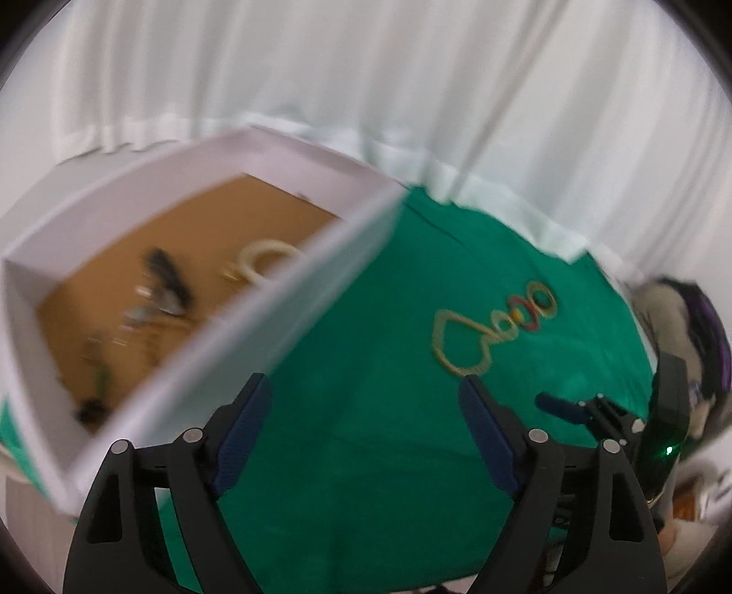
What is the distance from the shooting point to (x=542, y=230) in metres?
0.607

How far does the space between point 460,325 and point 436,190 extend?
37.6 cm

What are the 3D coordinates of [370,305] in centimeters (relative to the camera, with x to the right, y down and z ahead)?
(0.8, 0.4, 33.5)

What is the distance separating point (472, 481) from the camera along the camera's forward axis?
211mm

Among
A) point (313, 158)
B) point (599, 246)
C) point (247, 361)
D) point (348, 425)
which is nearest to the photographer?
point (247, 361)

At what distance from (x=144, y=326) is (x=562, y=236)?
86.8cm

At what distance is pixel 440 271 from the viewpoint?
42.4 cm

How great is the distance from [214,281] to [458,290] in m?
0.329

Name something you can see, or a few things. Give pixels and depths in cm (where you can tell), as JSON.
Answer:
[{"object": "green cloth", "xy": [366, 366], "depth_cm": 27.8}, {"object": "pale ring", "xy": [270, 256]}, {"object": "white box", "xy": [192, 329], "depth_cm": 24.0}]

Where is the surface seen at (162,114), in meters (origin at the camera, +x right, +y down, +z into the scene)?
(-0.528, -0.493, 0.469)

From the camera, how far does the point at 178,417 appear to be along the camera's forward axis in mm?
134

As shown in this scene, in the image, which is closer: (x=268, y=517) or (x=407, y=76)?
(x=268, y=517)

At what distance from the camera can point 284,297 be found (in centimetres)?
20.3

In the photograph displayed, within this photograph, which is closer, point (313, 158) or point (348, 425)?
point (348, 425)

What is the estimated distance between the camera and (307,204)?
0.443 meters

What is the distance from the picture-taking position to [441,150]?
1.784ft

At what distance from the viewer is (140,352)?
203 millimetres

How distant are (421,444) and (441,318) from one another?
17.2 centimetres
